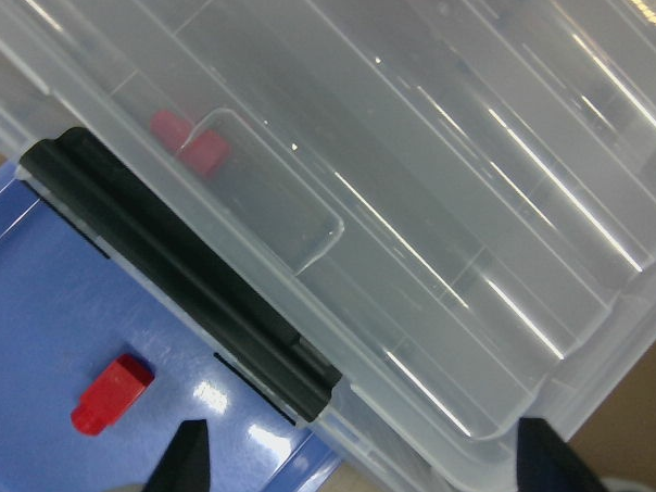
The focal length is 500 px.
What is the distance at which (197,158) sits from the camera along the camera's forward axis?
0.40m

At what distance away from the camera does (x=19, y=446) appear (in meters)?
0.38

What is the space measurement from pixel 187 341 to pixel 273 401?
172 mm

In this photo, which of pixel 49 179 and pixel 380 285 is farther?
pixel 380 285

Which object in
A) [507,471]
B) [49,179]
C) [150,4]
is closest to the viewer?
[49,179]

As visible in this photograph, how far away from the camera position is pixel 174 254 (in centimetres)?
23.3

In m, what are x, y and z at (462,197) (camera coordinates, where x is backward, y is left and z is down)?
(-0.434, -0.116, -0.042)

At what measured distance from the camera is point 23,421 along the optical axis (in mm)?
379

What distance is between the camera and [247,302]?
0.790 feet

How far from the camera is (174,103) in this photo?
0.40 m

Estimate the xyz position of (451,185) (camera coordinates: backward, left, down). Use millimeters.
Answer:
(-433, -106, -52)

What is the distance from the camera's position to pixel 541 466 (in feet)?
0.42

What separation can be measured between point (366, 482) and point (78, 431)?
23.0cm

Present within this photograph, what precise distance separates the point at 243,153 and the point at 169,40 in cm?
10.7

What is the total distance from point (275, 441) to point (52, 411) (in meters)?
0.17

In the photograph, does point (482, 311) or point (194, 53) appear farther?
point (482, 311)

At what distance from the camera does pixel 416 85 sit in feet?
1.41

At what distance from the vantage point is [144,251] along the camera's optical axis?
0.23 meters

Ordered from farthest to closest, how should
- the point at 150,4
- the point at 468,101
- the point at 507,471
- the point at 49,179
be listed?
the point at 468,101 > the point at 150,4 > the point at 507,471 > the point at 49,179

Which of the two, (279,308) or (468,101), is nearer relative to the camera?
(279,308)

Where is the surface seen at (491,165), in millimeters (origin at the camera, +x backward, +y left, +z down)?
(-438, -143, -70)

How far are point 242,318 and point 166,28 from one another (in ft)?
0.91

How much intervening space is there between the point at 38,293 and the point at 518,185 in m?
0.40
